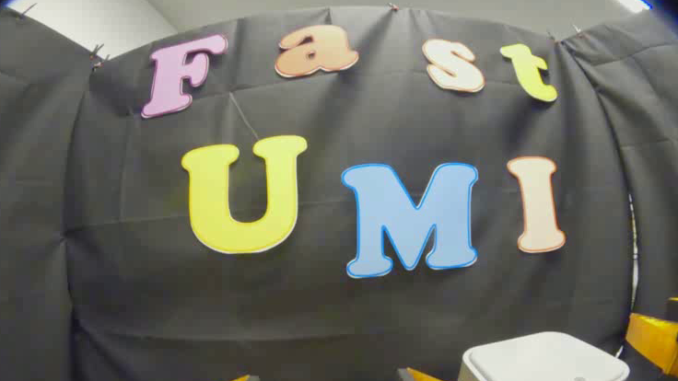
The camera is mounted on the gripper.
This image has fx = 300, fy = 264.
Operator: Could you figure out which of the point at (x=160, y=304) and the point at (x=151, y=83) is farther away?
Robot: The point at (x=151, y=83), I'd say.
Operator: The point at (x=241, y=87) or the point at (x=208, y=238): which one is farther away from the camera?
Robot: My answer is the point at (x=241, y=87).
Operator: What depth would a depth sensor at the camera report for the point at (x=134, y=203)?
Robot: 26.9 in from the camera.
Operator: How far away does the point at (x=473, y=229) sit from the point where this was shot?
Robot: 25.3 in, roughly.
Operator: The point at (x=451, y=306) closer than 50 in to the lens? Return a boolean.
Robot: True
Operator: How far apart, point to point, are the point at (x=451, y=306) and the point at (x=208, y=238)?
Robot: My estimate is 24.2 in.
